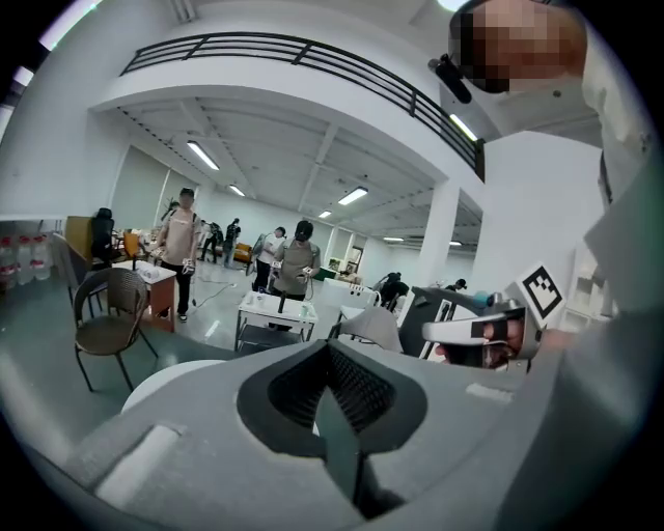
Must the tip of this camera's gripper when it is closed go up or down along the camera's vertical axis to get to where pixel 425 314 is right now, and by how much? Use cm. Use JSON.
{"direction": "down", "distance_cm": 34.7}

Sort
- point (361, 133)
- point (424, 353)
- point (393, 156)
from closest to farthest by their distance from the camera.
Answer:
point (424, 353), point (361, 133), point (393, 156)

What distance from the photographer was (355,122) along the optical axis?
3.933ft

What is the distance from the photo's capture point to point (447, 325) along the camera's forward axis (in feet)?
0.502

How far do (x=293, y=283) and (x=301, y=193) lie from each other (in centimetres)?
360.1

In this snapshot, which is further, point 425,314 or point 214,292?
point 214,292

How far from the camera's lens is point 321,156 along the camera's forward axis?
2.063 m

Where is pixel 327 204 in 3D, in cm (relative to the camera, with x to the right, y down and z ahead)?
(-4.0, -185.0, 478.3)

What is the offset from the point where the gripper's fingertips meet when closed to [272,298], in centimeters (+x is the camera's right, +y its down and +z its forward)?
(-59.5, 31.5, 145.2)

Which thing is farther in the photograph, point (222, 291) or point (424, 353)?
point (222, 291)

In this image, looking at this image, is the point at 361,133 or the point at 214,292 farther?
the point at 214,292

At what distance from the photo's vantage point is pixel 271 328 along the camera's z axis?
1612 mm

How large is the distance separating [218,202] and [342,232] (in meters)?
4.257

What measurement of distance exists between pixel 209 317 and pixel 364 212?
4.497 metres

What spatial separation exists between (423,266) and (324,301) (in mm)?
2848

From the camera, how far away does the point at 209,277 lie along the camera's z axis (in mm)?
3240

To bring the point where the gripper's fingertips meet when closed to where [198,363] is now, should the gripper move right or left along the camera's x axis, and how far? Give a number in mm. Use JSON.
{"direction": "left", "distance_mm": 449}

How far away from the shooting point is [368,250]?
199.32 inches

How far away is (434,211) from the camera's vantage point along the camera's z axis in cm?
173.0

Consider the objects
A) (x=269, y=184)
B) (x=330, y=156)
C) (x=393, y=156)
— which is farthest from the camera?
(x=269, y=184)

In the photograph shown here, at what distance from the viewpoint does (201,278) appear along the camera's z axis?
3048 mm

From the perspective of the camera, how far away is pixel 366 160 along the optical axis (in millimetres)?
2183

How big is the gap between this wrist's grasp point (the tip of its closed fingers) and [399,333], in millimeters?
1415

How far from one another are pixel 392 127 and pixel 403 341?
6.767ft

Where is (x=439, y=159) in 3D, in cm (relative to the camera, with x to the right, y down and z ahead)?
(132.6, -124.6, 143.7)

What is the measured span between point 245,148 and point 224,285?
2.955m

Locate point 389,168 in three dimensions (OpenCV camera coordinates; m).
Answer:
(0.987, -1.534, 2.216)
